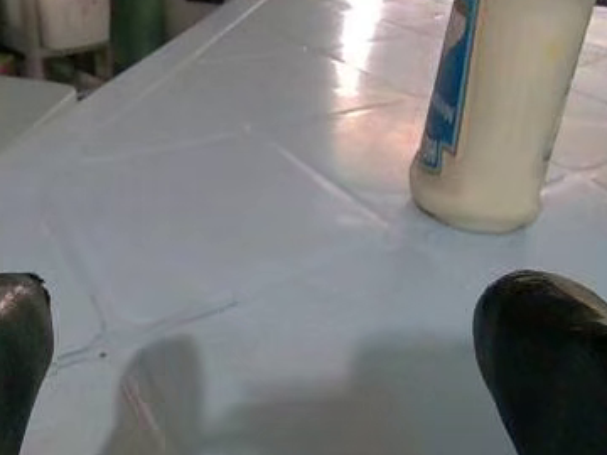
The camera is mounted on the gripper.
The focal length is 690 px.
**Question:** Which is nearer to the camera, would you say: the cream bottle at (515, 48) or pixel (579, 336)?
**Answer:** Pixel (579, 336)

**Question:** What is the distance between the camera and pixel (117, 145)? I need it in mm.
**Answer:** 320 millimeters

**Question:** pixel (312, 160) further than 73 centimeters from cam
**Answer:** No

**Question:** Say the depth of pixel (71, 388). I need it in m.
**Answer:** 0.172 meters

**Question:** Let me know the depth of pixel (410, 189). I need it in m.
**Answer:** 0.290 meters

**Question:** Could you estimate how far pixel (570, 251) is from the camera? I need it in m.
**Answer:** 0.274 meters

